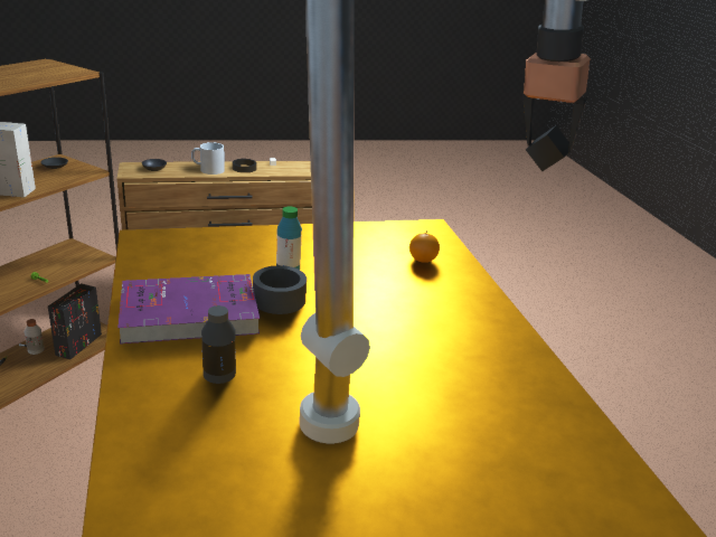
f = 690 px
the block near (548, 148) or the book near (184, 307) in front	The block
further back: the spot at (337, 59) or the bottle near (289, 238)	The bottle near (289, 238)
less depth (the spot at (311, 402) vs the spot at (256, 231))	The spot at (311, 402)
